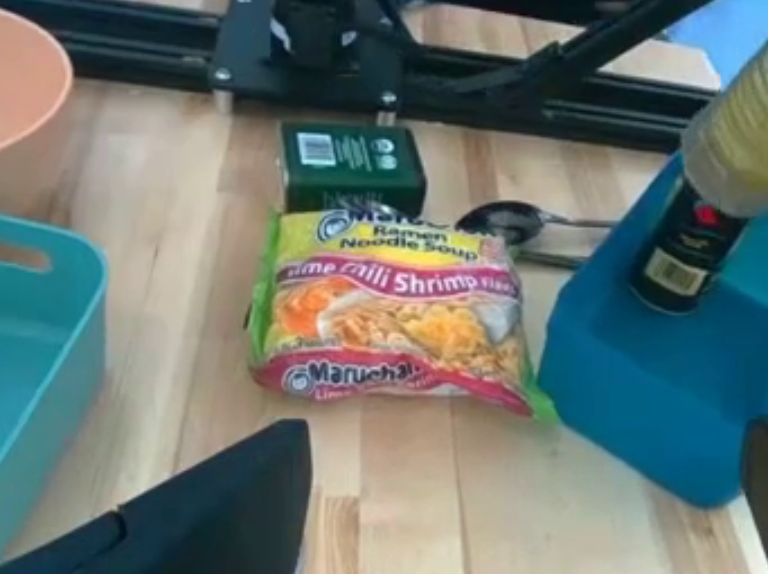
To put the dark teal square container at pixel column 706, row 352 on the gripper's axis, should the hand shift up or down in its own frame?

down

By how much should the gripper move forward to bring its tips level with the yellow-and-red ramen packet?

230 mm

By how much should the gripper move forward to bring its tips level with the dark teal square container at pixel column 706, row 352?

299 mm

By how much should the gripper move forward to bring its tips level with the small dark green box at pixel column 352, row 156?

338 mm

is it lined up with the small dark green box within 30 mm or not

nope

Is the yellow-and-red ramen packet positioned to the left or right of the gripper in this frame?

left

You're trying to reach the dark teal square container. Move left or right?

right

